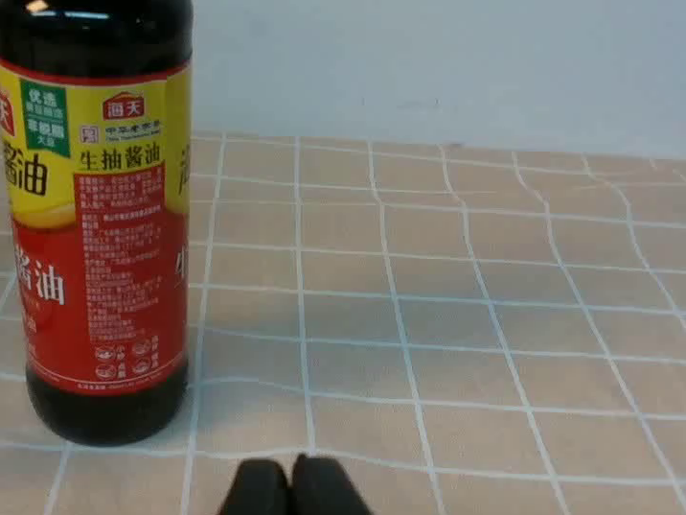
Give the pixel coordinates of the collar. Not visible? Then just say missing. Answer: missing
